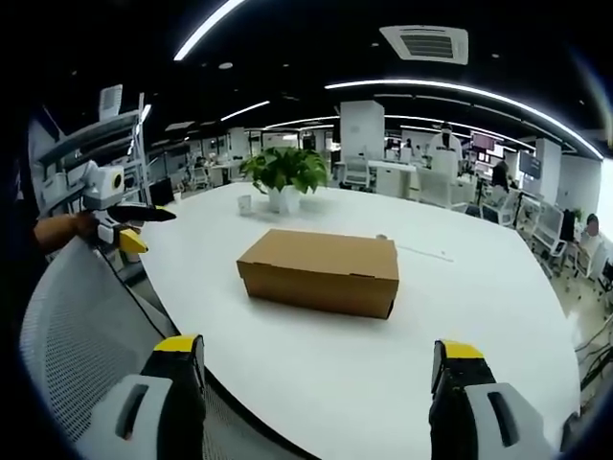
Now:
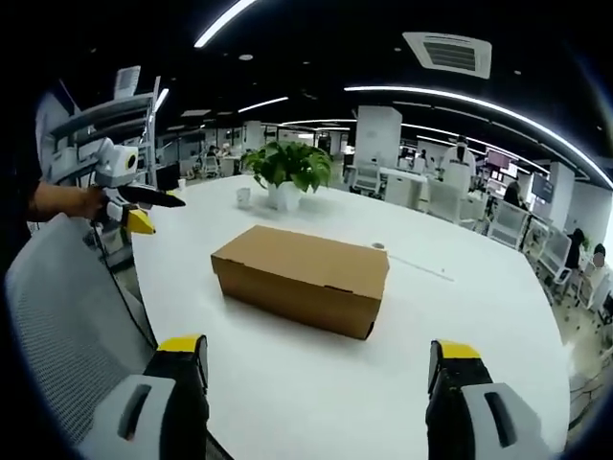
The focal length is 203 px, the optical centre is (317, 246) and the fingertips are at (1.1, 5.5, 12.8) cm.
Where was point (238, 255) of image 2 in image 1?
[263, 258]
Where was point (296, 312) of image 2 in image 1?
[321, 303]
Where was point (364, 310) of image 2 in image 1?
[384, 291]
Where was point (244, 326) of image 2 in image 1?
[273, 321]
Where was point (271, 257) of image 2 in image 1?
[294, 256]
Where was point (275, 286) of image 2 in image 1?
[300, 281]
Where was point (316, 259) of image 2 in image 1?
[334, 253]
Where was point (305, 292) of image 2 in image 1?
[330, 283]
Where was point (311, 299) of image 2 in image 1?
[336, 288]
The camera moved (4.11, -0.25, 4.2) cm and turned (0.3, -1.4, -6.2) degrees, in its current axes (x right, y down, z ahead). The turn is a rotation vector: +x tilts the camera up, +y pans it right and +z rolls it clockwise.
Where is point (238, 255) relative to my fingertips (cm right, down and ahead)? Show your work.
Match in image 1: (263, 258)
Lens distortion: too large to triangulate
Depth by eye ≈ 33.6 cm
Right of the camera ≈ -13.7 cm
Down from the camera ≈ 1.6 cm
From the fingertips = (right, down, depth) - fingertips = (-13.7, 1.6, 33.6) - (1.1, 5.5, 12.8) = (-14.8, -3.9, 20.8) cm
If I closed now, would that point be between the fingertips? no
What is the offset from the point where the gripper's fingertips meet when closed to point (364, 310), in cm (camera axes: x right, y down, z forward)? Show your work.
Match in image 1: (384, 291)
Lens distortion: too large to triangulate
Depth by eye ≈ 26.8 cm
Right of the camera ≈ 6.6 cm
Down from the camera ≈ 8.9 cm
From the fingertips = (right, down, depth) - fingertips = (6.6, 8.9, 26.8) - (1.1, 5.5, 12.8) = (5.5, 3.4, 14.0) cm
If I closed now, would that point be between the fingertips? no
